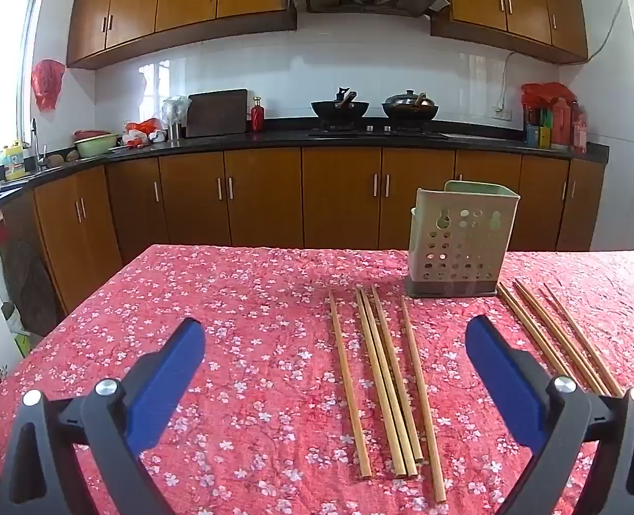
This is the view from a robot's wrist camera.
Question: If you measured straight from pixel (121, 246) to pixel (481, 149) with a ruler, what would you get (centimeters)?
Answer: 210 cm

Question: If you measured straight from pixel (326, 479) to pixel (208, 416) with a ruler, what would you get (centimeters)?
Answer: 11 cm

Question: If you measured straight from pixel (301, 364) to pixel (397, 204) with a ruler, what would you get (centimeters)?
Answer: 132 cm

Question: Give me the depth of pixel (397, 204). (Unit: centimeters)
Answer: 149 cm

